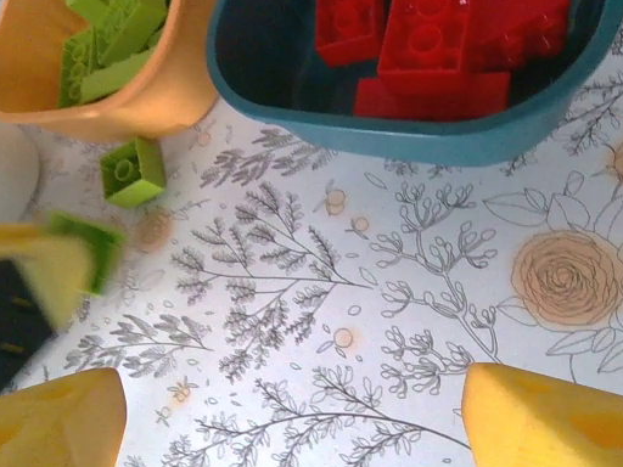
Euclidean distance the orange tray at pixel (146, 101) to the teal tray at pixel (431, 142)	6.1 inches
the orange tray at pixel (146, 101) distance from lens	9.6 inches
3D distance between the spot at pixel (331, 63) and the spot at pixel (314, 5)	1.8 inches
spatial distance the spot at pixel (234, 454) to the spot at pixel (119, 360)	3.6 inches
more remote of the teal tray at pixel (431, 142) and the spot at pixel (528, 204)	the spot at pixel (528, 204)
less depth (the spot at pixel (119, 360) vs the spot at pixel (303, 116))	the spot at pixel (303, 116)
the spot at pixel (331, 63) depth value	9.8 inches
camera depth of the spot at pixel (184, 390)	10.0 inches
